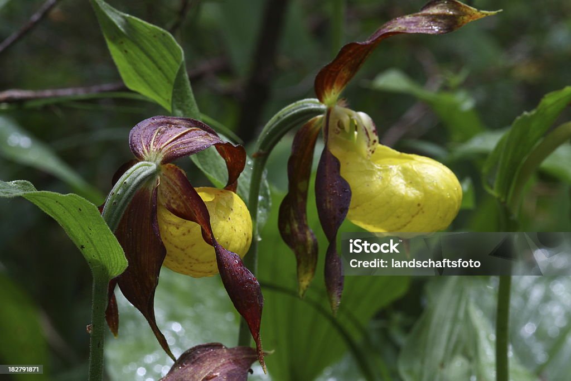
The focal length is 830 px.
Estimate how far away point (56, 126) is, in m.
0.45
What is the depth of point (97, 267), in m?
0.17
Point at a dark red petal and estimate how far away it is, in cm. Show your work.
Location: (332, 216)
Opposite edges: (329, 110), (334, 312)
Size in pixels = sqrt((334 - 329)^2 + (312 - 110)^2) = 202 px
Actual size: about 5.0 cm
Depth = focal length * actual size / size in pixels = 830 * 5.0 / 202 = 20.5 cm
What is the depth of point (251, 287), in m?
0.18
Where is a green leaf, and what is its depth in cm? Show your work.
Location: (439, 103)
Opposite edges: (380, 73), (483, 128)
Size in pixels = sqrt((483 - 380)^2 + (128 - 73)^2) = 117 px
Actual size: about 5.0 cm
Depth = focal length * actual size / size in pixels = 830 * 5.0 / 117 = 35.5 cm
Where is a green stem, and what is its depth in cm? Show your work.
Location: (259, 167)
Opposite edges: (238, 343), (289, 105)
Size in pixels = sqrt((289 - 238)^2 + (343 - 105)^2) = 243 px
Actual size: about 6.0 cm
Depth = focal length * actual size / size in pixels = 830 * 6.0 / 243 = 20.5 cm
